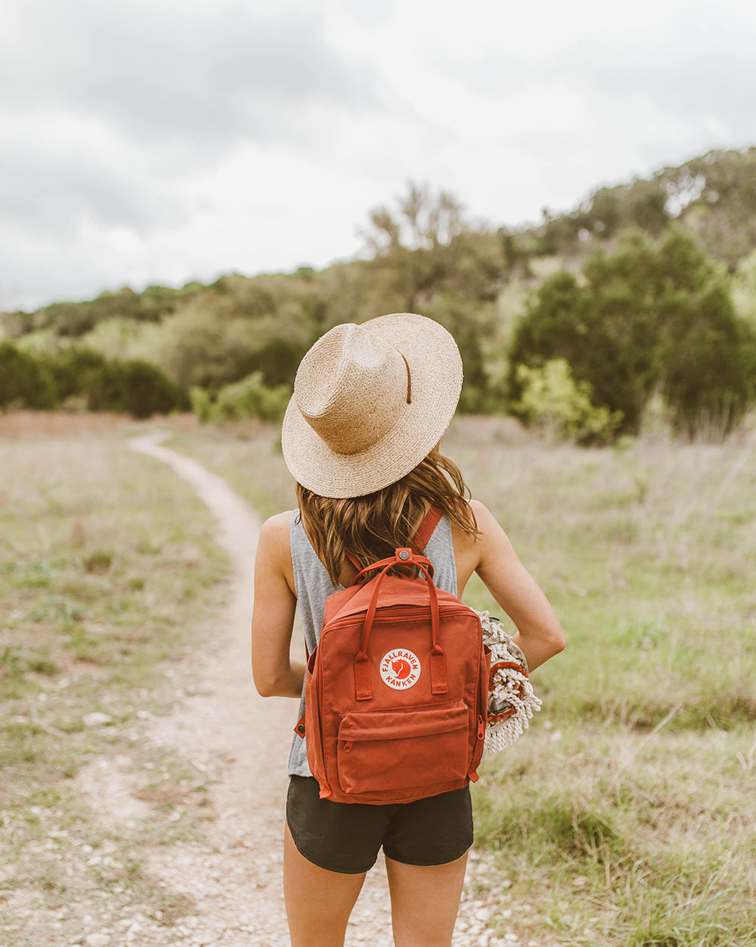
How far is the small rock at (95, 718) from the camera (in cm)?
369.1
